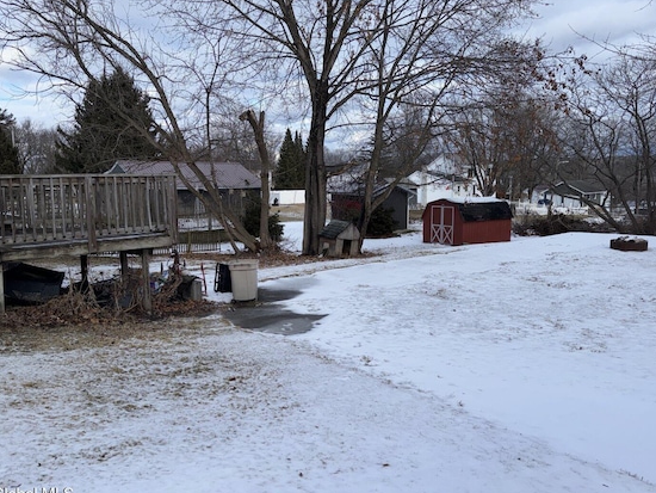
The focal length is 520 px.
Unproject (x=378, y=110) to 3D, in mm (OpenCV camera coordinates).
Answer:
(1695, -4564, 17368)

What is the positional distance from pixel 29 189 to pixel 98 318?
210cm

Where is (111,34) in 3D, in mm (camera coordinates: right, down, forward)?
(-6179, -6059, 14596)

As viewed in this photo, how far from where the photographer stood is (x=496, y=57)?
49.6 feet

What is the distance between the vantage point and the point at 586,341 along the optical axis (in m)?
7.49

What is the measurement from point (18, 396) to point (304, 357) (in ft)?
10.1

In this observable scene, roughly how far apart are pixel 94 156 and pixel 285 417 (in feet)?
51.4

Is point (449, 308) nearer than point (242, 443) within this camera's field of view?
No

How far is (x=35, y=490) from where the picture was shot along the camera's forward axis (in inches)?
127

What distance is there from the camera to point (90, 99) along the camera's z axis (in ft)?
50.4

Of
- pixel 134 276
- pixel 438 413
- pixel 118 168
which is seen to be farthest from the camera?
pixel 118 168

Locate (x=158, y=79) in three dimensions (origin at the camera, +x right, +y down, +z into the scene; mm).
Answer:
(-5095, -5005, 15385)

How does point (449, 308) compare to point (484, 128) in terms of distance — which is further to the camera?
point (484, 128)

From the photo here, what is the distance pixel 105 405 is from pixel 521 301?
25.3 feet

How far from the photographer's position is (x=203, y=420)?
443cm

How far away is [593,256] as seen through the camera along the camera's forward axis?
1545 cm

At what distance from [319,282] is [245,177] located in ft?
97.2

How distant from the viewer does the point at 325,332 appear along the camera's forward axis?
7658mm

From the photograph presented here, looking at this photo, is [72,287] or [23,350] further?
[72,287]

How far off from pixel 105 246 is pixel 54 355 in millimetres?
2403

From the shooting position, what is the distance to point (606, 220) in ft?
96.6

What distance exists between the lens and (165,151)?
1614 centimetres

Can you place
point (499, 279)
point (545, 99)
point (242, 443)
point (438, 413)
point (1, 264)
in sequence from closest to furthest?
point (242, 443)
point (438, 413)
point (1, 264)
point (499, 279)
point (545, 99)
